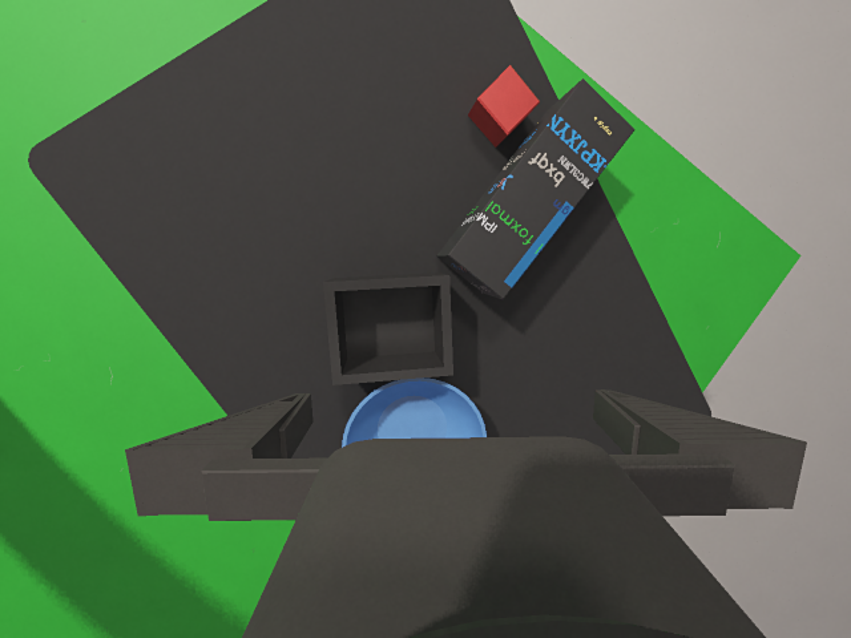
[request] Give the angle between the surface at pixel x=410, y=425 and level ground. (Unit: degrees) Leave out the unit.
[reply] 0
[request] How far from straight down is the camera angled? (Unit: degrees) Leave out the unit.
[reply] 11
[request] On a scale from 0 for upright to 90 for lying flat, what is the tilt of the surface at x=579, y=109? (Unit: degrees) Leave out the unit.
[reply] 90
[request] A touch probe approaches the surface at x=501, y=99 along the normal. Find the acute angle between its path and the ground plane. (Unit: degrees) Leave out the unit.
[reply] 90
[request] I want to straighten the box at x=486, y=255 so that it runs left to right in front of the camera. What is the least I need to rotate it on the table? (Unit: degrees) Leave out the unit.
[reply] 52
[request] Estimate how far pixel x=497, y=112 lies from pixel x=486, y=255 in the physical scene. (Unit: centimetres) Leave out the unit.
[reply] 10.9
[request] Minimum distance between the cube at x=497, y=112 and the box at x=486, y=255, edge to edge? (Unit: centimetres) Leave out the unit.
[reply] 1.1
